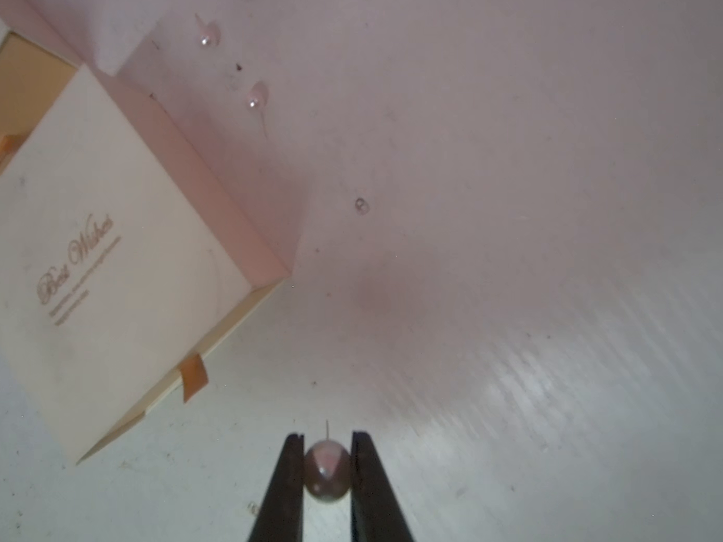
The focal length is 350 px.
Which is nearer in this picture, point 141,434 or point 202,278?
point 202,278

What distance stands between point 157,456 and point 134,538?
0.040 meters

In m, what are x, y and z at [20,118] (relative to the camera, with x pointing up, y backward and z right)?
(0.061, -0.133, -0.147)

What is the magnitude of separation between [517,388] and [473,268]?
0.139 feet

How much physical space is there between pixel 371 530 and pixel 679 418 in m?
0.117

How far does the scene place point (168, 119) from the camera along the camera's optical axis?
0.137 metres

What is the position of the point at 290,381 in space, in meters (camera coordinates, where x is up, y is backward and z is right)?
(-0.042, -0.142, -0.030)

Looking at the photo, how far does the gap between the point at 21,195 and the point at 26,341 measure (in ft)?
0.162

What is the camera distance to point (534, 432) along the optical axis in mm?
132

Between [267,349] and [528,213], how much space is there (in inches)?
4.29

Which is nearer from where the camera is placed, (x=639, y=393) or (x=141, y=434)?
(x=639, y=393)

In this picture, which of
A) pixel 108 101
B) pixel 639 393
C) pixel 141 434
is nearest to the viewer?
pixel 108 101

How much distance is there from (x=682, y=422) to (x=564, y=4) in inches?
5.26

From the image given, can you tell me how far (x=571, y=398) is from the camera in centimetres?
13.0

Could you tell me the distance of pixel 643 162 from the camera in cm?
12.2

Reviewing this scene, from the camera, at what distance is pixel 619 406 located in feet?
0.421

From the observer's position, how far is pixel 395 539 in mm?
64

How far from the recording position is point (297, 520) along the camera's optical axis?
6.7 cm

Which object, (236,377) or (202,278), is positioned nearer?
(202,278)

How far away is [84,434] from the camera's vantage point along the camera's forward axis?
116 mm

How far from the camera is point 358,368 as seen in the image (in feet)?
0.454

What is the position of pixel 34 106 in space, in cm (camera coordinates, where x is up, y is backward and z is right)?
(6.6, -13.4, -14.2)

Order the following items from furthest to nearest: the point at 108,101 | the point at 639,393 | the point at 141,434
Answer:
the point at 141,434 > the point at 639,393 > the point at 108,101
